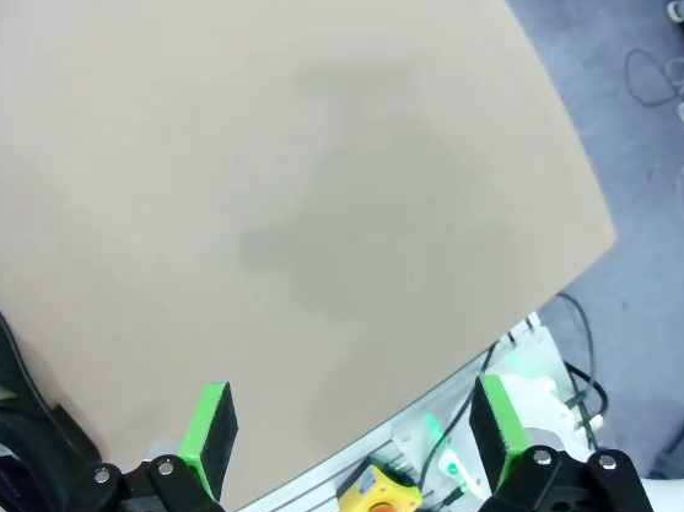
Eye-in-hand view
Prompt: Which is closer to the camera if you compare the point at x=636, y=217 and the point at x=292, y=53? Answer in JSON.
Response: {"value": "point at x=292, y=53"}

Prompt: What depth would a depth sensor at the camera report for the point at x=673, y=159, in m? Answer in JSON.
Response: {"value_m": 1.40}

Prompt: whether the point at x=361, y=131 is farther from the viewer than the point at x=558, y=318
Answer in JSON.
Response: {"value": false}

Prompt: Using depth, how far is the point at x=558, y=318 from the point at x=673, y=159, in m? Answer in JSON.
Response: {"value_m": 0.83}

